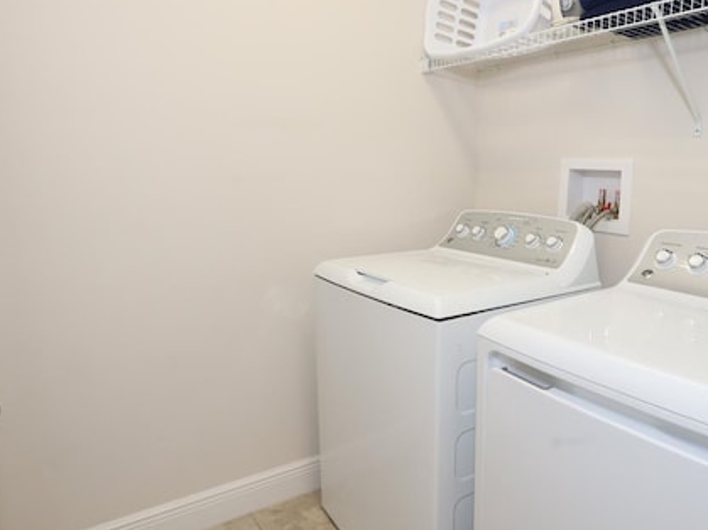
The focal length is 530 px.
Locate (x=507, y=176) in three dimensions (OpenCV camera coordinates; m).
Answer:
(0.61, -0.35, 2.01)

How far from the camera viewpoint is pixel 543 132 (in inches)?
72.4

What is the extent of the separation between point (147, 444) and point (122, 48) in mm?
1172

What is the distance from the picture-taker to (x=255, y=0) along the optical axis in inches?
66.2

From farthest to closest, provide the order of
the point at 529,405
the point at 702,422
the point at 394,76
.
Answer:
the point at 394,76
the point at 529,405
the point at 702,422

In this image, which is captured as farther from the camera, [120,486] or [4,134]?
[120,486]

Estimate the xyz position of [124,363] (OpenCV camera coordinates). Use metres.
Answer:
(-0.67, 0.29, 1.67)

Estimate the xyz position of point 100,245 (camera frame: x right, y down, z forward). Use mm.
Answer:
(-701, -56, 1592)

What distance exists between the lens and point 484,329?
3.62 feet

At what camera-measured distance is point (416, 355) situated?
1.28 metres

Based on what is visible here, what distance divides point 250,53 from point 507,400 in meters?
1.31

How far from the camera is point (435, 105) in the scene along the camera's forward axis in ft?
6.67

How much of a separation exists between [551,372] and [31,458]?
4.74 feet

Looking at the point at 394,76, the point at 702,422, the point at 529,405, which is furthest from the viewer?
the point at 394,76

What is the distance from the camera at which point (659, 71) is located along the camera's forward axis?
1434mm

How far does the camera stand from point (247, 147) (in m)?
1.73

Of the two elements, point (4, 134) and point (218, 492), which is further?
point (218, 492)

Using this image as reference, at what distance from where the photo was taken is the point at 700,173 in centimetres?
137

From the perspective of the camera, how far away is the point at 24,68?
145 cm

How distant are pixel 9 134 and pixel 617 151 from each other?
1698 mm

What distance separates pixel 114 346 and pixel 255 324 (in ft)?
1.36

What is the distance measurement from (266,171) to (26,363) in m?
0.85

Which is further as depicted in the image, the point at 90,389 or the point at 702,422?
the point at 90,389
